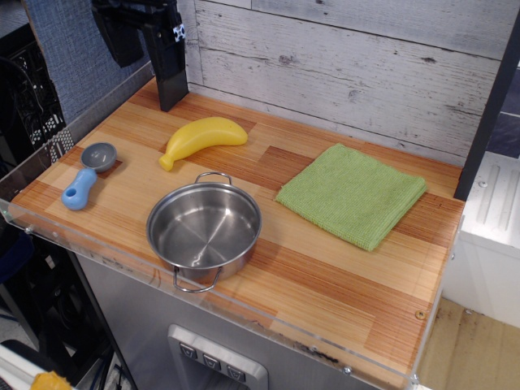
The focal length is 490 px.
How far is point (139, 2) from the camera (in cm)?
35.0
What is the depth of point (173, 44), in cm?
37.1
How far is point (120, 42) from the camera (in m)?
0.41
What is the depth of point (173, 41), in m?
0.36
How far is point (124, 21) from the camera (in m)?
0.39
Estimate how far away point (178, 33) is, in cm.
35.6
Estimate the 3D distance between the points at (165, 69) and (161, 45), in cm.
2.0
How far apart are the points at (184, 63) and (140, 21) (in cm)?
4.5
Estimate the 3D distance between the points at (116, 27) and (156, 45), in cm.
6.4
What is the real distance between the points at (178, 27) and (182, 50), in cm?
3.1
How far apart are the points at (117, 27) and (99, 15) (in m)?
0.02
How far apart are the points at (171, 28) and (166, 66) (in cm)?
3.9
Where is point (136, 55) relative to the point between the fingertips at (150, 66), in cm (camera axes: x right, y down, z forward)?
-1.6, -1.3, 1.6
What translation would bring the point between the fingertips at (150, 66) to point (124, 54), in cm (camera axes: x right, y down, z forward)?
-2.3, -1.2, 0.6
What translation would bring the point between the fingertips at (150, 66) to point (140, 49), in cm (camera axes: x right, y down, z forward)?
-1.2, -1.9, 1.7
